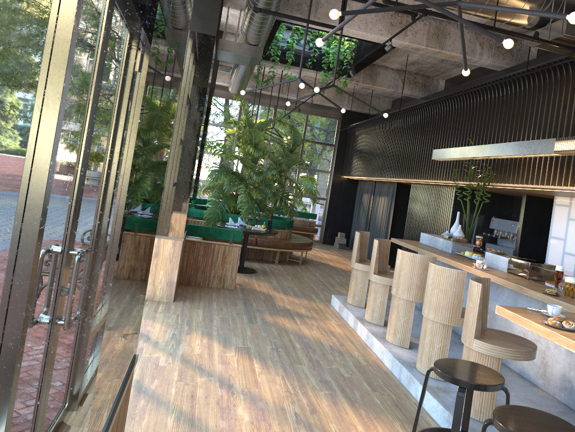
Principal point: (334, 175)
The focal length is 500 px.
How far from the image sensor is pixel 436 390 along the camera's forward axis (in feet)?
13.4

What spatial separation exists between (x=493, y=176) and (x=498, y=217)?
2.67 metres

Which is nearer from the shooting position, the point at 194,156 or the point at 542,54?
the point at 194,156

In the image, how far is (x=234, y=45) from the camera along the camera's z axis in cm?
709

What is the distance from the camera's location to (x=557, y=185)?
5606mm

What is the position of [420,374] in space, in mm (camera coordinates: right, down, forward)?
(753, 1747, 4386)

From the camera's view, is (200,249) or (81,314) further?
(200,249)

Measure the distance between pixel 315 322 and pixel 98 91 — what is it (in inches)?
207

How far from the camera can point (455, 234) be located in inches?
262

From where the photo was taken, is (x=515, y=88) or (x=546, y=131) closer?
(x=546, y=131)

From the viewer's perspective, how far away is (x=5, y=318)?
119 centimetres

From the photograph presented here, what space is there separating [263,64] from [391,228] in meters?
4.82

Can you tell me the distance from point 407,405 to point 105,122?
11.9ft

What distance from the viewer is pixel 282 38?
33.0 ft

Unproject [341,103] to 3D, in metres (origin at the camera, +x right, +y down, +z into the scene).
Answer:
(0.17, -2.04, 14.11)

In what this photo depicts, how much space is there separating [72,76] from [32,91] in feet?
0.32

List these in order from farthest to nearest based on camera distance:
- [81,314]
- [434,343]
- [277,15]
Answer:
[277,15] > [434,343] > [81,314]

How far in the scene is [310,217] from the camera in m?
14.6

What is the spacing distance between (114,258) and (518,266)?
4601 millimetres

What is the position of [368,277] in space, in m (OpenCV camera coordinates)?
(0.44, 1.35, 6.63)

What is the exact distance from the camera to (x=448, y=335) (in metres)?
4.32

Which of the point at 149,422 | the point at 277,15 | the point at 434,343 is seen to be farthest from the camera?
the point at 277,15

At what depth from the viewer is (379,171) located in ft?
38.3
